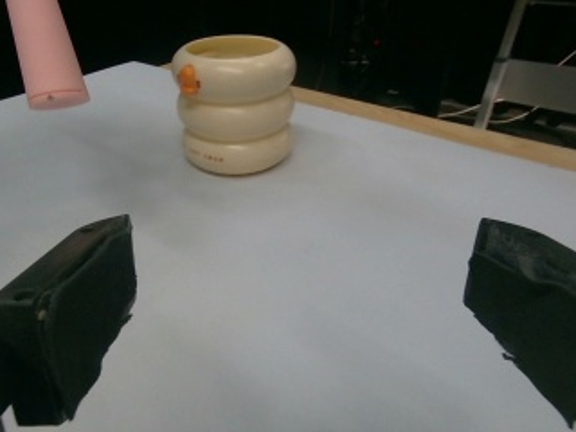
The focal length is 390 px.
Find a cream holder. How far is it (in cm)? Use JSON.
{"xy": [233, 69], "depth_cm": 28.9}
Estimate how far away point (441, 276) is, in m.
0.244
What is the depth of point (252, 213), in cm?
30.1
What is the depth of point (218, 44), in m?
0.353
